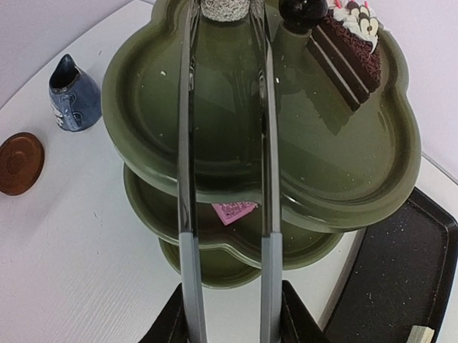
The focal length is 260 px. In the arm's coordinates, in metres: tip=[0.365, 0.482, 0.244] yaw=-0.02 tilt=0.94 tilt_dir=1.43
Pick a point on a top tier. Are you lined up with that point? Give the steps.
Top tier: pixel (362, 148)
Going straight down, the gripper lands at: (207, 287)
Gap right in the image ≈ 0.073 m
Gap up in the image ≈ 0.069 m
Image right, in the arm's axes = (cos(yaw), sin(yaw)) = (cos(-0.02), sin(-0.02)) = (1.000, -0.020)
Image up, in the arm's axes = (-sin(yaw), cos(yaw)) = (0.020, 1.000)
Move = gap right * image right + gap up * image up = 0.073 * (1.000, -0.020) + 0.069 * (0.020, 1.000) = (0.074, 0.068) m
New position = tip + move = (0.365, 0.482) + (0.074, 0.068) = (0.439, 0.550) m
Length of the move = sqrt(0.074^2 + 0.068^2) = 0.100 m
Lined up (within 0.02 m)? 0.100 >= 0.02, so no
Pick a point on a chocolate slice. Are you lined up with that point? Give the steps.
Chocolate slice: pixel (350, 45)
Going straight down, the gripper lands at: (207, 287)
Gap right in the image ≈ 0.062 m
Gap up in the image ≈ 0.116 m
Image right, in the arm's axes = (cos(yaw), sin(yaw)) = (cos(-0.02), sin(-0.02)) = (1.000, -0.020)
Image up, in the arm's axes = (-sin(yaw), cos(yaw)) = (0.020, 1.000)
Move = gap right * image right + gap up * image up = 0.062 * (1.000, -0.020) + 0.116 * (0.020, 1.000) = (0.064, 0.115) m
New position = tip + move = (0.365, 0.482) + (0.064, 0.115) = (0.429, 0.597) m
Length of the move = sqrt(0.064^2 + 0.115^2) = 0.132 m
Lined up (within 0.02 m)? 0.132 >= 0.02, so no
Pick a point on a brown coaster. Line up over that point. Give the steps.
Brown coaster: pixel (21, 162)
Going straight down, the gripper lands at: (207, 287)
Gap right in the image ≈ -0.310 m
Gap up in the image ≈ 0.154 m
Image right, in the arm's axes = (cos(yaw), sin(yaw)) = (cos(-0.02), sin(-0.02)) = (1.000, -0.020)
Image up, in the arm's axes = (-sin(yaw), cos(yaw)) = (0.020, 1.000)
Move = gap right * image right + gap up * image up = -0.310 * (1.000, -0.020) + 0.154 * (0.020, 1.000) = (-0.307, 0.160) m
New position = tip + move = (0.365, 0.482) + (-0.307, 0.160) = (0.058, 0.642) m
Length of the move = sqrt((-0.307)^2 + 0.160^2) = 0.346 m
Lined up before the move (within 0.02 m)? 0.346 >= 0.02, so no
